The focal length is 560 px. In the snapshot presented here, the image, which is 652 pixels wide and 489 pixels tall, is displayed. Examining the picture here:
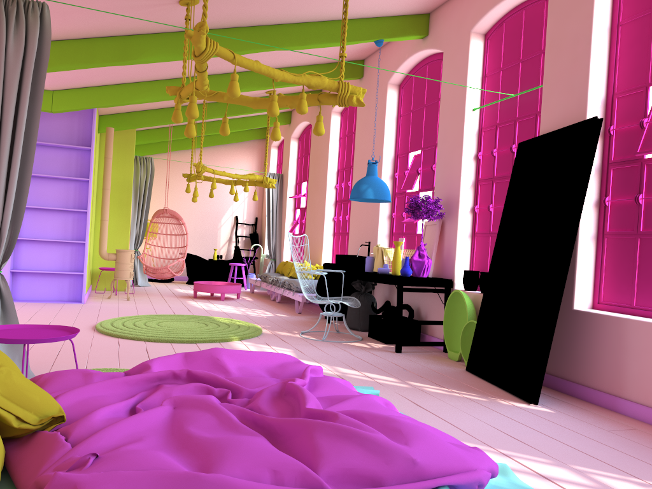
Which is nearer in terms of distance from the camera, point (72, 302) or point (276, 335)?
point (276, 335)

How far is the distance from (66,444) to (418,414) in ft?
8.15

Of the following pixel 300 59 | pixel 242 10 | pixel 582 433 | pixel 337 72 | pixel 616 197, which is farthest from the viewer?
pixel 337 72

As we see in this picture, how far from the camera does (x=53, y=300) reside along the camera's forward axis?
853cm

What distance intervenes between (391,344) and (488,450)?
11.1 feet

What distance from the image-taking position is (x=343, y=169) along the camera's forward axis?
33.6 feet

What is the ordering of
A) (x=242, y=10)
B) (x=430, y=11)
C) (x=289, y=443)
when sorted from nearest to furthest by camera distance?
(x=289, y=443), (x=242, y=10), (x=430, y=11)

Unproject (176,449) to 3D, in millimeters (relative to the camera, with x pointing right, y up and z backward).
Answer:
(-515, -680, -1938)

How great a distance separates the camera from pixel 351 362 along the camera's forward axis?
539cm

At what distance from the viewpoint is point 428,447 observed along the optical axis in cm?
210

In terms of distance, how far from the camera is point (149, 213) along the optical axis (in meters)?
14.0

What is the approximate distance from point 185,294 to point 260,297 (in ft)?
4.77

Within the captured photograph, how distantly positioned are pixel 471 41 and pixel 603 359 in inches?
148

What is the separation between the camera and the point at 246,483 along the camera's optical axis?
1667 millimetres

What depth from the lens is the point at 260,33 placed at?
6421 mm

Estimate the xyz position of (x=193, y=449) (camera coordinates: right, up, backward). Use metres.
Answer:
(-0.44, -0.67, -1.89)

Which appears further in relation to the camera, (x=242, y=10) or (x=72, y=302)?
(x=72, y=302)

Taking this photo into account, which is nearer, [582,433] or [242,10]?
[582,433]

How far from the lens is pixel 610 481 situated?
2840 mm

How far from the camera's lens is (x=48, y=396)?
2147 millimetres

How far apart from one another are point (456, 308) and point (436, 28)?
350cm

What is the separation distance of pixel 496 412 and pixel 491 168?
9.99ft

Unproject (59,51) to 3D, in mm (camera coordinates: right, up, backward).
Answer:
(-2698, 2022, -5717)
